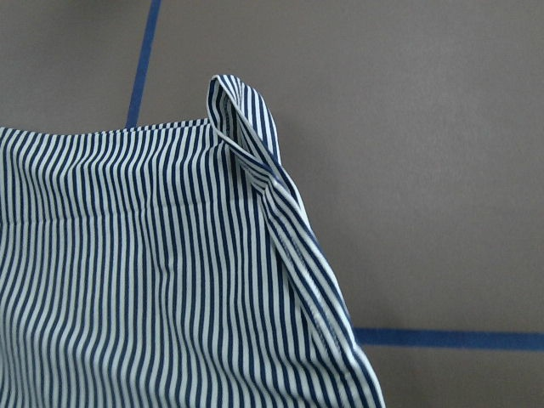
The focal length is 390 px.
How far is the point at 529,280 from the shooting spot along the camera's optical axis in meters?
0.229

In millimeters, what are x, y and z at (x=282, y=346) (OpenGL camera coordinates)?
(5, -83, -227)

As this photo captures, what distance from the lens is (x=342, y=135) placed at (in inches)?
11.21

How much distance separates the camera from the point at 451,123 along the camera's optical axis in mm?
274

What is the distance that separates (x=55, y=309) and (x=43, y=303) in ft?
0.040

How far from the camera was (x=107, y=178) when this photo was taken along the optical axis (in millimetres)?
288

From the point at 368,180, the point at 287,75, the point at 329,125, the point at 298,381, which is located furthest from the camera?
the point at 287,75

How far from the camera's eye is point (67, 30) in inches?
14.84

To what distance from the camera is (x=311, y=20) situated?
0.329m

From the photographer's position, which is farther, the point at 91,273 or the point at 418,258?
the point at 91,273

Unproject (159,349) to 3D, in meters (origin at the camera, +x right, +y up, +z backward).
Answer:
(-0.071, -0.092, -0.246)

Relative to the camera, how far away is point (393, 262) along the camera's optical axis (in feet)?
0.808

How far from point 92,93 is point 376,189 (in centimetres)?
25.4

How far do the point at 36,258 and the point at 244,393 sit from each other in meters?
0.182

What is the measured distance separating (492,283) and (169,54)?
0.993 ft

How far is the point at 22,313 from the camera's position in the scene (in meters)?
0.270

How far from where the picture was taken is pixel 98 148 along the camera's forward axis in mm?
311

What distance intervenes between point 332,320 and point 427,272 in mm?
69

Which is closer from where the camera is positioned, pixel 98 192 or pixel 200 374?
pixel 200 374

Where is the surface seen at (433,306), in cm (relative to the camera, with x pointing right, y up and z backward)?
(9.5, -6.1, -23.2)

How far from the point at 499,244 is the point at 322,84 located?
0.546ft

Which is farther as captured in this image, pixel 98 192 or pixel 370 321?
pixel 98 192

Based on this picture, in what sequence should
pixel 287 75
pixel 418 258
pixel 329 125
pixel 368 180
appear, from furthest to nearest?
pixel 287 75 > pixel 329 125 > pixel 368 180 > pixel 418 258
